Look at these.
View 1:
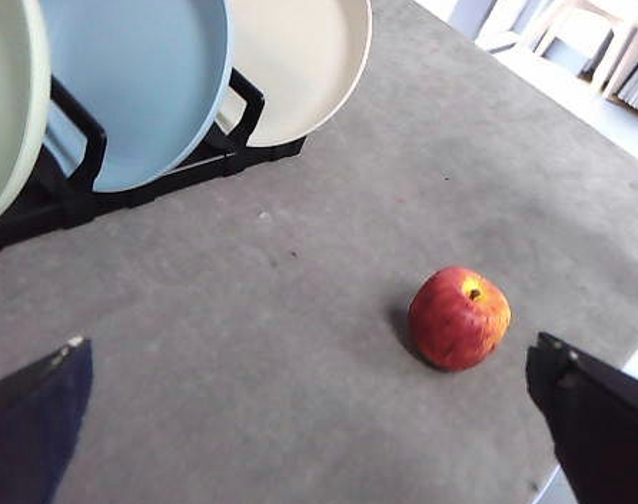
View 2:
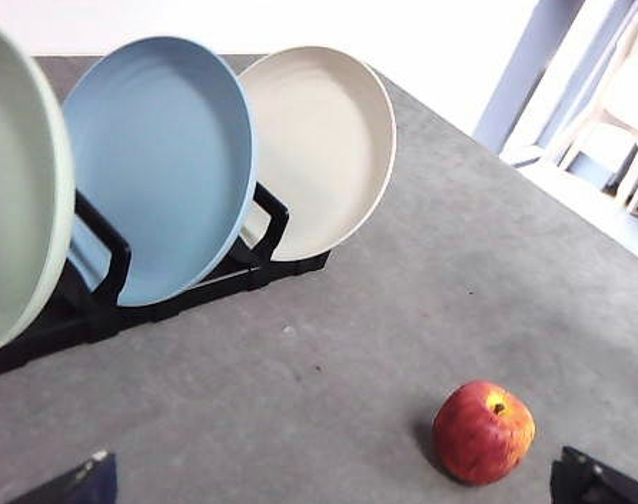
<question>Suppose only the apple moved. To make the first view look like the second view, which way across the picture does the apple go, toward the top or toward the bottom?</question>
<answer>toward the bottom</answer>
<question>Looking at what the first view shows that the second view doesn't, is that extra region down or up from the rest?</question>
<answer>down</answer>
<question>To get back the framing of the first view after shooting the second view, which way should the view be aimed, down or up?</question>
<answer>down</answer>
